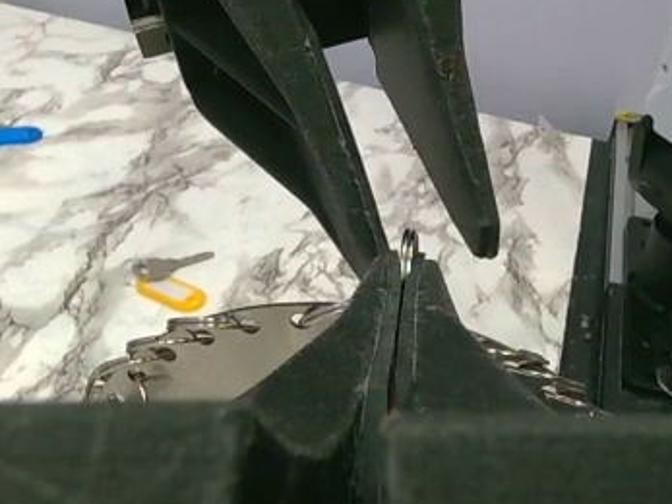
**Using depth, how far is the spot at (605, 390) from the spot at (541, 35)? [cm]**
Looks like 42.6 centimetres.

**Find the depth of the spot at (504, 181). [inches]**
The depth is 25.8 inches.

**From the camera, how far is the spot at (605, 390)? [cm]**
Approximately 45.8 centimetres.

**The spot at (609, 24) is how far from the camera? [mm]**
That's 720 millimetres.

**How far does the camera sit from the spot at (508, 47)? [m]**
0.767 metres, roughly.

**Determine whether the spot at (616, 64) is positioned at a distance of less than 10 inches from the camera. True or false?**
false

